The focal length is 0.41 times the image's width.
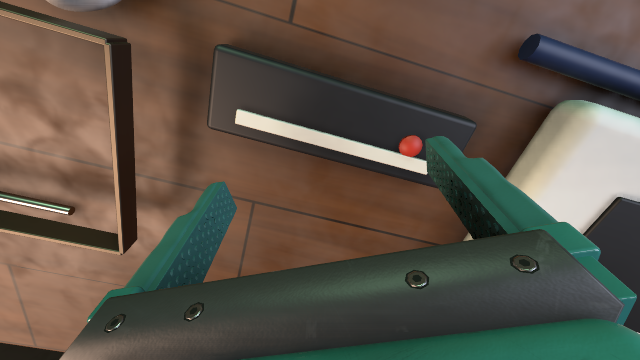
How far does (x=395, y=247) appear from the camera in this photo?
10.28 inches

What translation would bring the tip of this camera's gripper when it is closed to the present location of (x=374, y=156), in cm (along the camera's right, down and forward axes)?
(3.6, -1.4, 4.0)

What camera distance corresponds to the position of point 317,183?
229mm

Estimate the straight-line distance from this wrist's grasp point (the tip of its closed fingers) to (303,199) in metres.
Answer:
0.087

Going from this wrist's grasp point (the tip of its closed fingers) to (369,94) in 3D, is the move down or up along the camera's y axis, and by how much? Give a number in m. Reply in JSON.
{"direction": "up", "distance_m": 0.053}

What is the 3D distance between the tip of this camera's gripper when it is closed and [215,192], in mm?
59

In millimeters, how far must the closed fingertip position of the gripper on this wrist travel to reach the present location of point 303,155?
68

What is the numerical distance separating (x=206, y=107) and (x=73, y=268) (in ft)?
0.753

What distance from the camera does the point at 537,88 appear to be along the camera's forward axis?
0.193 metres

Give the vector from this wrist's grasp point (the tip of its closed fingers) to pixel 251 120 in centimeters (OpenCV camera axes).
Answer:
(-4.8, -3.7, 2.8)

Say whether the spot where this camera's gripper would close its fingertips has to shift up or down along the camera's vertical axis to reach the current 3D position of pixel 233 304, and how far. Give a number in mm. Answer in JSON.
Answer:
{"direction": "down", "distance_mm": 30}

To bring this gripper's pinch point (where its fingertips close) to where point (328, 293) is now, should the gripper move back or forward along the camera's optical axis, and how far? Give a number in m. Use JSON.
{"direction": "back", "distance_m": 0.094}

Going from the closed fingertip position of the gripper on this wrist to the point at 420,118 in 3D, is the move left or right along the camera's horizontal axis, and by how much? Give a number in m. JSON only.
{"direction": "right", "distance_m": 0.065}

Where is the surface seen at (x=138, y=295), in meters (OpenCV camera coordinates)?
(-0.048, 0.030, 0.072)

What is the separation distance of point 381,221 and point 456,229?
71 millimetres

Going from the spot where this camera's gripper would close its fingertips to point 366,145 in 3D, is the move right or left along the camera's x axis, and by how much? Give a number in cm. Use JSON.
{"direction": "right", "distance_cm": 3.0}

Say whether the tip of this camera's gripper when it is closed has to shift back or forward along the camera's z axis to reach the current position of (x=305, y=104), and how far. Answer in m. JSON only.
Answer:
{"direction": "forward", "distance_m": 0.026}

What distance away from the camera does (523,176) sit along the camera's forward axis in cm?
20.1

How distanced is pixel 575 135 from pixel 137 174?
32.0cm

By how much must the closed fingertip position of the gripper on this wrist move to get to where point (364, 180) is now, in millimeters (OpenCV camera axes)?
(35, 3, 75)
